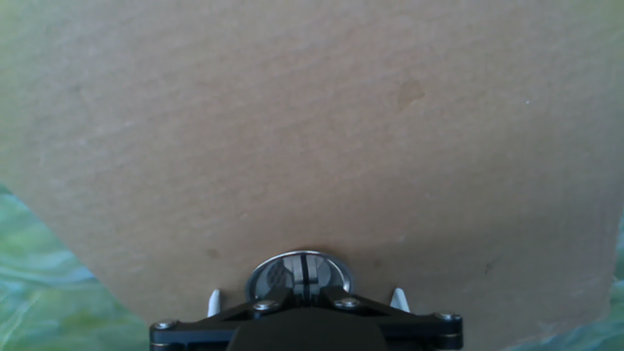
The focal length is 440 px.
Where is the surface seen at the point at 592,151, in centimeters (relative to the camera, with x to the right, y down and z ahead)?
(14.2, -1.0, 22.6)

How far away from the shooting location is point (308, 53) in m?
0.177

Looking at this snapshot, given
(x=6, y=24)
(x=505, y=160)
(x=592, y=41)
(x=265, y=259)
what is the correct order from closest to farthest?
(x=6, y=24) < (x=592, y=41) < (x=505, y=160) < (x=265, y=259)

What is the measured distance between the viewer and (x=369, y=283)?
0.873 ft

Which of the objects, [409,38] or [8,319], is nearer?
[409,38]

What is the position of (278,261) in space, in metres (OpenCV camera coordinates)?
(-0.020, 0.050, 0.242)

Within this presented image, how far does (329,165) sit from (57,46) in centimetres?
12.1

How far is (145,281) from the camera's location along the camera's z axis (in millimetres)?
245

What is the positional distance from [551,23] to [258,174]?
14.1 centimetres

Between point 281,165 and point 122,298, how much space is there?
0.129 meters

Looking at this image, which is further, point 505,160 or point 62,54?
point 505,160

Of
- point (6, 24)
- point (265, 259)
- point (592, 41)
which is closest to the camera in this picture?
point (6, 24)

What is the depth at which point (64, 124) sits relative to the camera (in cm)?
18.4

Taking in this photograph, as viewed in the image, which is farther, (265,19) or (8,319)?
(8,319)

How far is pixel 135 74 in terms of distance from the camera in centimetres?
17.4

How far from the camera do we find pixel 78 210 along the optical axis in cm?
21.1

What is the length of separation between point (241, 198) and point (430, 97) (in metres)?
0.101

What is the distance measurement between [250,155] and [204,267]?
0.079 m

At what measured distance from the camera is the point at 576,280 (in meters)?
0.291

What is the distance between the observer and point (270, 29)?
0.556 ft

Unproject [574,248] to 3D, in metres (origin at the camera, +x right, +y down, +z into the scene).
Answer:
(0.158, 0.047, 0.270)

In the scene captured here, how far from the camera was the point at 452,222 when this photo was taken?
24.3cm

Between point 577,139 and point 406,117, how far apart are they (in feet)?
0.302
